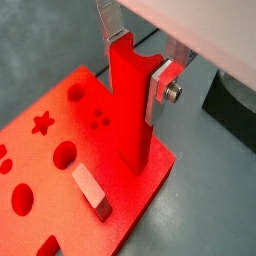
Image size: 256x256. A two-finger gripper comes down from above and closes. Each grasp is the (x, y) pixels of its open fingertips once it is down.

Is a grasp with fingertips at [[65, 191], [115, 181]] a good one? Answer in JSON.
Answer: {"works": true}

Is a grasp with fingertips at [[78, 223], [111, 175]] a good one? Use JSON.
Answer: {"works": true}

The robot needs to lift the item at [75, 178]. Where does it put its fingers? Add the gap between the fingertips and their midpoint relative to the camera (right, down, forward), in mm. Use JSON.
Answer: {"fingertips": [[81, 212], [105, 180]], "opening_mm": 39, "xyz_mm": [-38, 61, 190]}

